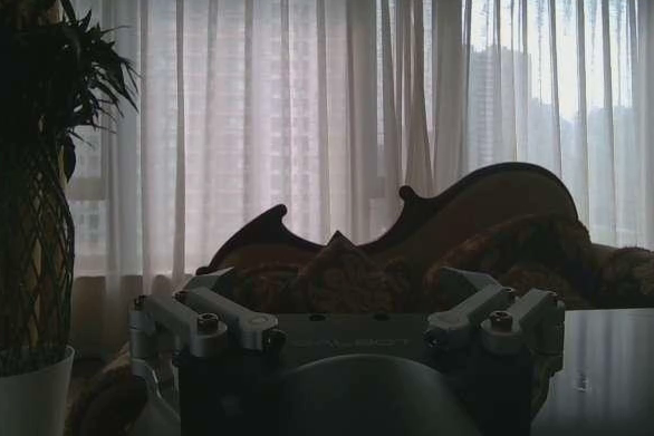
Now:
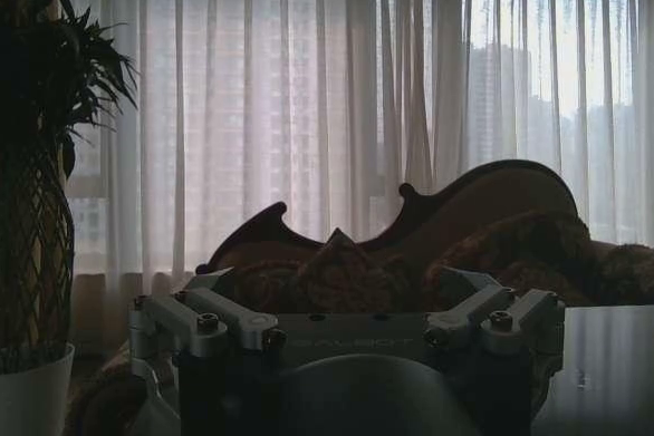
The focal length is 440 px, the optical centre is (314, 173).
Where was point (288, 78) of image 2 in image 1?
[288, 80]
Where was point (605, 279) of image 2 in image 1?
[605, 281]
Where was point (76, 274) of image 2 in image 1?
[76, 276]
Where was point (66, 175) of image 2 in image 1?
[67, 177]
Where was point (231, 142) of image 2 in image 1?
[231, 144]
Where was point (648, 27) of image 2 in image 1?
[648, 30]
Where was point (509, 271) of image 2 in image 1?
[509, 274]
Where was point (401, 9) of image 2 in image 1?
[401, 12]
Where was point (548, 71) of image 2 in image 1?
[548, 74]
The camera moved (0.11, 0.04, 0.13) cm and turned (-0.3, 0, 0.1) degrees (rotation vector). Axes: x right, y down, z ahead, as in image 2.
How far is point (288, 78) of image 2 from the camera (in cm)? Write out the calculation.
In image 1: (288, 80)
Lens distortion: small
With the camera's turn undone = (288, 80) rotated by (0.3, 0, -0.1) degrees = (288, 78)
Parallax in x = 288 - 288 = 0 px, too small to triangulate
Depth by eye ≈ 241.1 cm
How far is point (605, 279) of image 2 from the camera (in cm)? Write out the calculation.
In image 1: (605, 281)
Lens distortion: small
With the camera's turn undone = (605, 281) rotated by (0.3, 0, -0.1) degrees = (605, 278)
Parallax in y = 278 - 279 = -1 px, too small to triangulate
Depth by eye ≈ 155.7 cm
